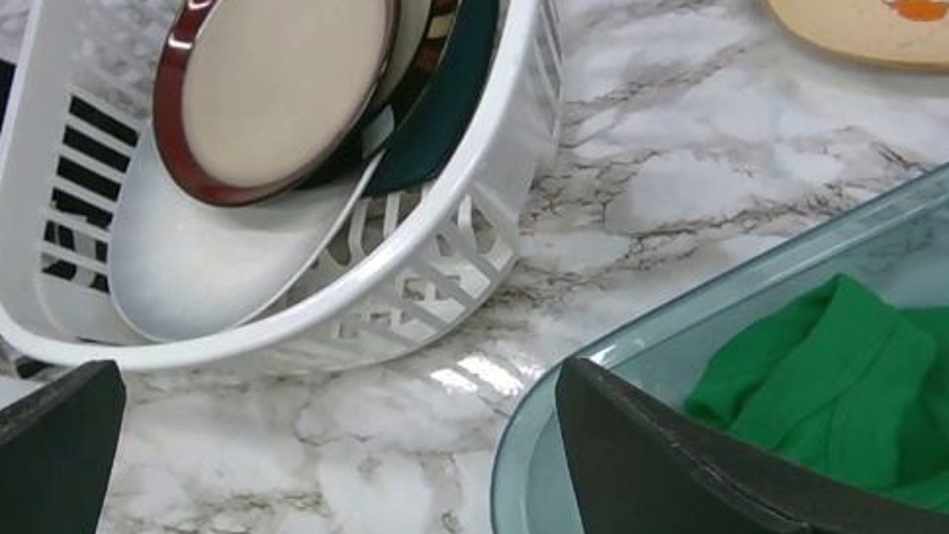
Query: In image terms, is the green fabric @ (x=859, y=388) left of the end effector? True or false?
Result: False.
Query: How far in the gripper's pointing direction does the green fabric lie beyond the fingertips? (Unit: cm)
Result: 7.3
